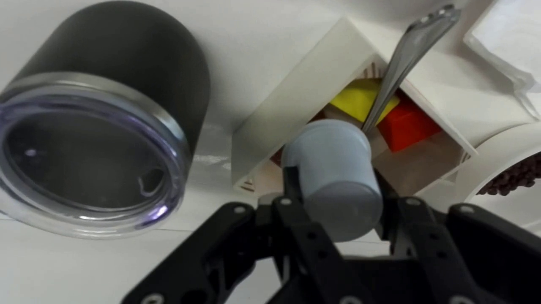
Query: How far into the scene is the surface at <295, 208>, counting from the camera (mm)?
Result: 121 millimeters.
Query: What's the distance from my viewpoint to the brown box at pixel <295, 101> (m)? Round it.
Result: 0.21 meters.
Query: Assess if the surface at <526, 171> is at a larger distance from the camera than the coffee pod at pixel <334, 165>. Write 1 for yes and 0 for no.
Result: 1
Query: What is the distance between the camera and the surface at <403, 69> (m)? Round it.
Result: 0.16 meters.
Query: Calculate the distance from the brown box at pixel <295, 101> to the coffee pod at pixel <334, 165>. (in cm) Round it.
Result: 8 centimeters.
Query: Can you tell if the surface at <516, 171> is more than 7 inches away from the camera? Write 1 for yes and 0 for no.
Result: 1
